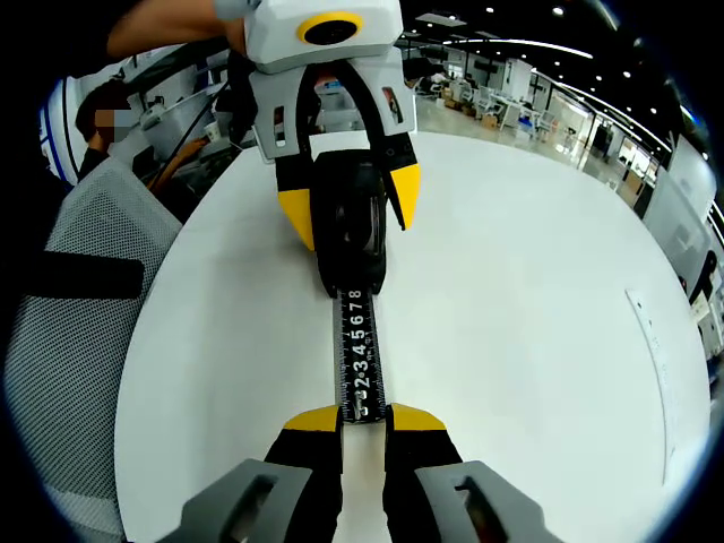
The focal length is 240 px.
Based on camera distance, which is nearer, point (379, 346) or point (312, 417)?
point (312, 417)

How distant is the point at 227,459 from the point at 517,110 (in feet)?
16.179

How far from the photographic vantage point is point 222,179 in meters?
0.329

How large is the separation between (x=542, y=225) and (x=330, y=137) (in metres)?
0.432

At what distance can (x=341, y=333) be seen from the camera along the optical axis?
14.4 centimetres

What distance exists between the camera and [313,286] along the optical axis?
18.1cm

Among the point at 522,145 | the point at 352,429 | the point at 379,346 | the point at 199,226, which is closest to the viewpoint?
the point at 352,429

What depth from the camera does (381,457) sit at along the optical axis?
0.358 feet

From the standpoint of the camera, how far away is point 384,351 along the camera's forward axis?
5.86 inches

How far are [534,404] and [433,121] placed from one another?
3900mm

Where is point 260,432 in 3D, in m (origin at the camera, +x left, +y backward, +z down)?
(0.064, -0.116, 0.088)

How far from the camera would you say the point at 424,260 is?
0.631ft

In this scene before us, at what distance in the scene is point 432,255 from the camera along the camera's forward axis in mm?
196

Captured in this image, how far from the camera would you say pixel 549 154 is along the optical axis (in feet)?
8.530

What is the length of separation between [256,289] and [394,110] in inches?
6.54

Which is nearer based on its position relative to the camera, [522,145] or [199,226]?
[199,226]

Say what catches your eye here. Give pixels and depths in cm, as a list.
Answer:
- short numbered blade (358, 351): 13.6 cm

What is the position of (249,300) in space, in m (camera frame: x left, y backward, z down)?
(0.092, -0.174, 0.010)
